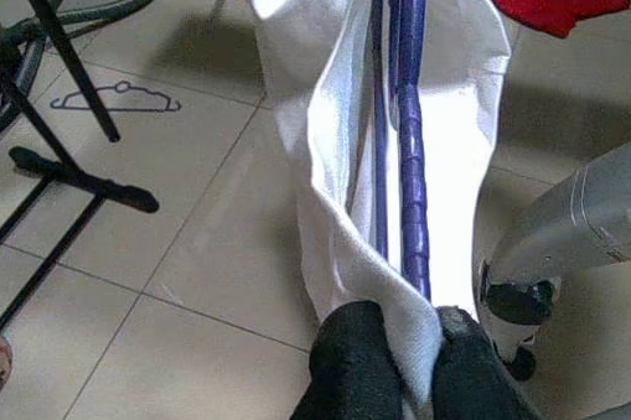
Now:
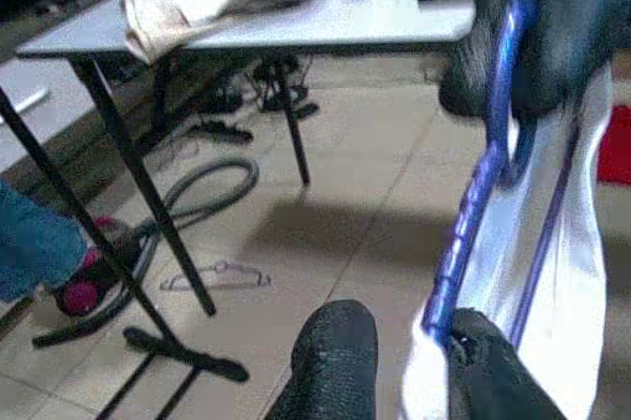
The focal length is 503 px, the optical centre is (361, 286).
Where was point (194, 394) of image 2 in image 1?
[98, 222]
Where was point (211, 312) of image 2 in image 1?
[114, 137]
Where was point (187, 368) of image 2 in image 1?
[90, 195]
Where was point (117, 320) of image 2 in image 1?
[0, 138]
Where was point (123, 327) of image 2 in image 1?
[9, 147]
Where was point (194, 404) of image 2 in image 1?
[99, 232]
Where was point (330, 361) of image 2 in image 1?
on the gripper
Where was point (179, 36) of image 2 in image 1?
out of view
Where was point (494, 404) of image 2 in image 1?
on the gripper
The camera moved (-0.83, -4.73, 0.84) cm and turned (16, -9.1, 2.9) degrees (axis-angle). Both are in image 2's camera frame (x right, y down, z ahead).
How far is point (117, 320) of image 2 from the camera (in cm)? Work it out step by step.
In image 1: (0, 138)
Lens distortion: too large to triangulate
Estimated depth ≈ 129.2 cm
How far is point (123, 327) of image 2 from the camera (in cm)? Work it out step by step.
In image 1: (9, 147)
Lens distortion: too large to triangulate
Estimated depth ≈ 126.9 cm
